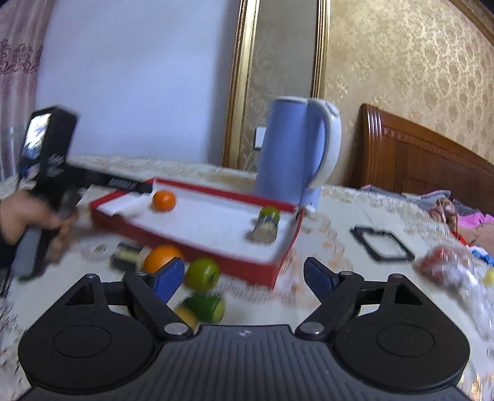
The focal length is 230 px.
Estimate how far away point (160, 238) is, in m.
0.272
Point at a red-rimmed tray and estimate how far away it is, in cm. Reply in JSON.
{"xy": [210, 221], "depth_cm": 38.5}
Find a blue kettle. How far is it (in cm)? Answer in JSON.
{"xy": [302, 137], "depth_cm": 42.2}
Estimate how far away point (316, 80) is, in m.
0.890
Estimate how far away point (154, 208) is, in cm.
41.0
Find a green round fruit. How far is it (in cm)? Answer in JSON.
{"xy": [268, 210], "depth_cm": 37.7}
